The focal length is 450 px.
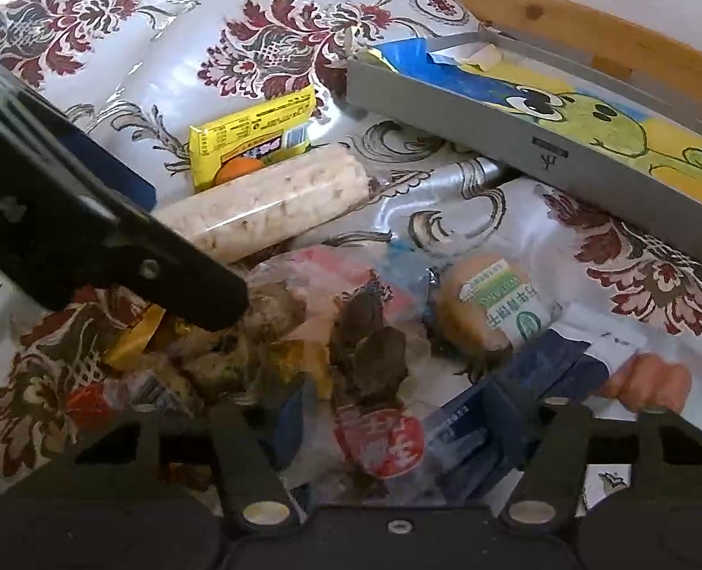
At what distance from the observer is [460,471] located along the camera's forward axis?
133 millimetres

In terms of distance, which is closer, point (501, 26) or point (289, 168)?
point (289, 168)

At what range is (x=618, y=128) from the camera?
13.98 inches

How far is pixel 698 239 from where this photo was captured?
0.200m

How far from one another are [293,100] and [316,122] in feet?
0.200

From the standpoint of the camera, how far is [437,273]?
21.5 centimetres

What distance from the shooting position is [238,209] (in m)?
0.224

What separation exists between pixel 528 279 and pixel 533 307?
0.017 meters

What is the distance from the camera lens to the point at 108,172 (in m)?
0.161

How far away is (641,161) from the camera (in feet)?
1.004

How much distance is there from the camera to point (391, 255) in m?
0.229

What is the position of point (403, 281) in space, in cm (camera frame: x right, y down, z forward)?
(2.4, -0.2, 21.1)

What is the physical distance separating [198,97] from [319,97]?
0.099 meters

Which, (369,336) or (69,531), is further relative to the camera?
(369,336)

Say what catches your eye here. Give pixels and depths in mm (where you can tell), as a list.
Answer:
- sausage pack (650,377): 169 mm
- green label (492,308): 193 mm
- red label (380,441): 134 mm
- dark blue packet (523,371)

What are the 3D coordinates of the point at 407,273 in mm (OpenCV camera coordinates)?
(27, -6, 217)

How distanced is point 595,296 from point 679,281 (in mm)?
50

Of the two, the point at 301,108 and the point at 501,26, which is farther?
the point at 501,26
